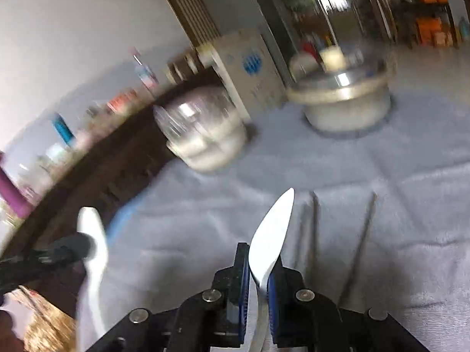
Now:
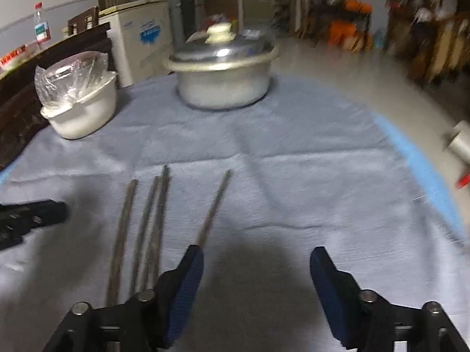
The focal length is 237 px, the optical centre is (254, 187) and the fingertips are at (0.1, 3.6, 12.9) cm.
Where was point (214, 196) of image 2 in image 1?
[362, 220]
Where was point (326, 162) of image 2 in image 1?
[457, 176]
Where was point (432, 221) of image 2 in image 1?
out of view
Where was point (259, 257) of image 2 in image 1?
[411, 275]
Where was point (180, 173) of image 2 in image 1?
[326, 199]
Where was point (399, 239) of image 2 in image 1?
out of view
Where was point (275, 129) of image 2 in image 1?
[407, 148]
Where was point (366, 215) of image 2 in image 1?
out of view
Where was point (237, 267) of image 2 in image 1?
[391, 286]
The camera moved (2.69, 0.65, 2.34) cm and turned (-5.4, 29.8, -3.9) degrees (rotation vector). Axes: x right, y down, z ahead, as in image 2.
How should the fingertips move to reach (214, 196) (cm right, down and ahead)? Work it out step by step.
In image 1: (362, 220)
Lens distortion: too large to triangulate
Depth ≈ 26.0 cm
Right of the camera = (x - centre x) * depth / focal length = (214 - 254) * 26.0 / 237 = -4.4 cm
Down from the camera = (y - centre y) * depth / focal length = (196 - 187) * 26.0 / 237 = 1.0 cm
Offset = (right, down, depth) - fingertips = (-4.4, 1.0, 26.0) - (0.1, 3.6, 12.9) = (-4.5, -2.6, 13.1) cm
Would closing now pinch that exact spot? no
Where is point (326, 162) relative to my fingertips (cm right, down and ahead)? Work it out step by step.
In image 1: (457, 176)
Lens distortion: too large to triangulate
Depth ≈ 29.8 cm
Right of the camera ≈ 9.4 cm
Down from the camera ≈ -3.3 cm
Offset = (right, down, depth) - fingertips = (9.4, -3.3, 29.8) - (0.1, 3.6, 12.9) = (9.3, -6.9, 16.9) cm
Would closing now pinch that exact spot? no
